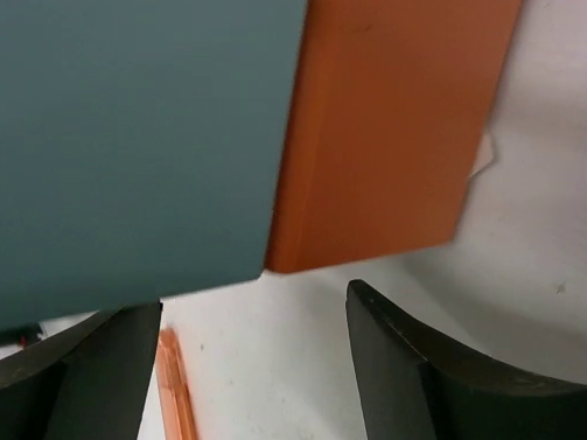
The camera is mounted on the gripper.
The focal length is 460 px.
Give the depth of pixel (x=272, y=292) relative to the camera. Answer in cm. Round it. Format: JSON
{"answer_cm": 22}
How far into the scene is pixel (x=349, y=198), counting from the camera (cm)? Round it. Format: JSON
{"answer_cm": 10}
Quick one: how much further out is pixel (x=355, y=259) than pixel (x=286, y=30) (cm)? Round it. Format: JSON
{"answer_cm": 3}
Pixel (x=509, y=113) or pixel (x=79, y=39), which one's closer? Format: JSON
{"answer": "pixel (x=79, y=39)"}
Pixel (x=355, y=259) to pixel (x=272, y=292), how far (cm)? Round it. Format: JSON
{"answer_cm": 11}
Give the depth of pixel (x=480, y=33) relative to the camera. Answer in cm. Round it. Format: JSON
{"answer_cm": 11}
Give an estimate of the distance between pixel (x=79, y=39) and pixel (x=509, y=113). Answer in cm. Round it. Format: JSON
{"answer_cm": 11}
